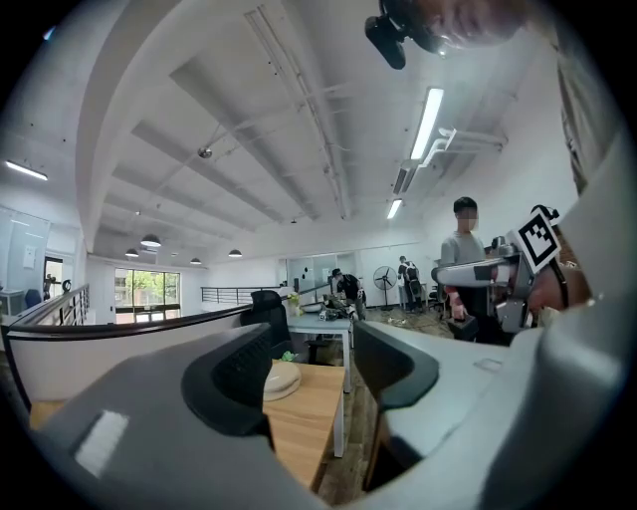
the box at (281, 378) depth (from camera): 53.9 cm
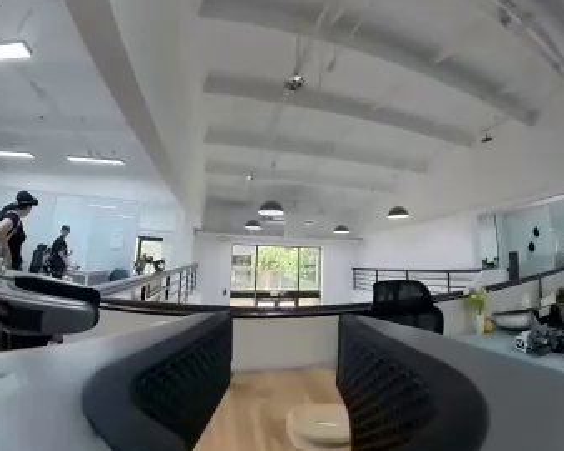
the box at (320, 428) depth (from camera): 59.3 cm
